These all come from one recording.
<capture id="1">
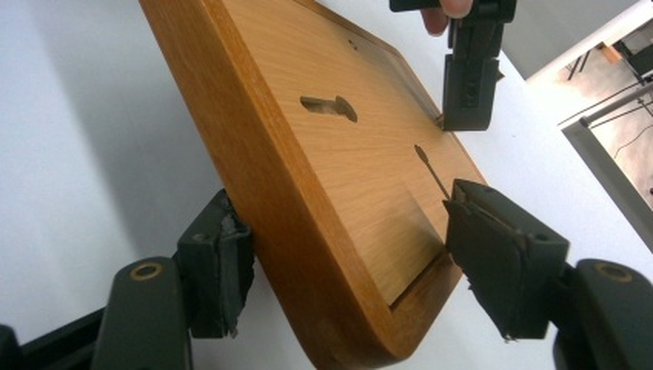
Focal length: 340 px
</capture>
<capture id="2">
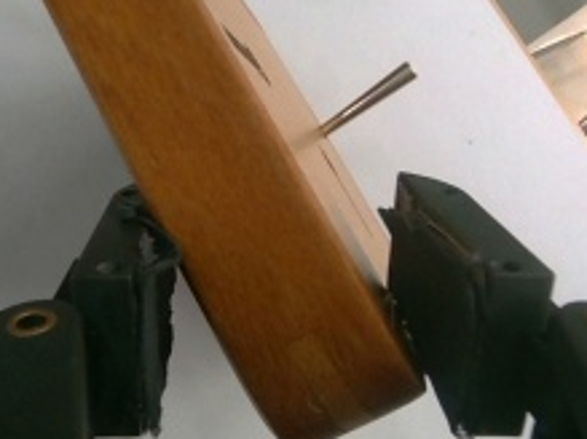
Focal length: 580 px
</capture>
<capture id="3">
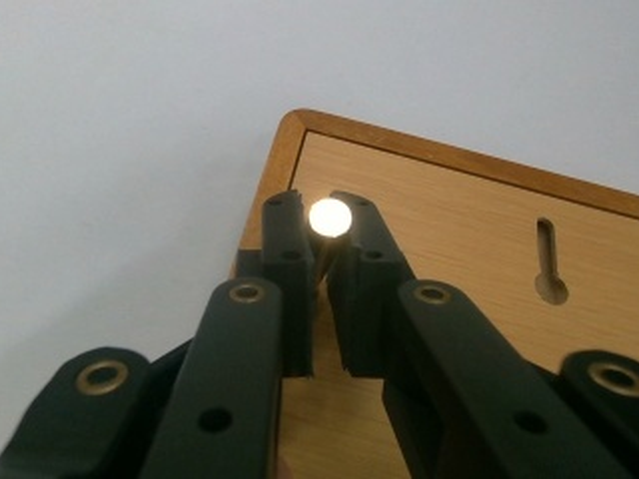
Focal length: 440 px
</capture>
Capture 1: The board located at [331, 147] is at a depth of 3 in.
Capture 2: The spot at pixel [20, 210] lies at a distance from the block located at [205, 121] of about 5 in.
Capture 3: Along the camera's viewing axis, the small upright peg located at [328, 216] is 4 in out.
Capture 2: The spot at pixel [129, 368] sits 3 in from the camera.
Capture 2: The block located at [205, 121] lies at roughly 3 in from the camera.
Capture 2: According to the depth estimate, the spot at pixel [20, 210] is 7 in from the camera.
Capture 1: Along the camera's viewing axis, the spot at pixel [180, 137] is 5 in out.
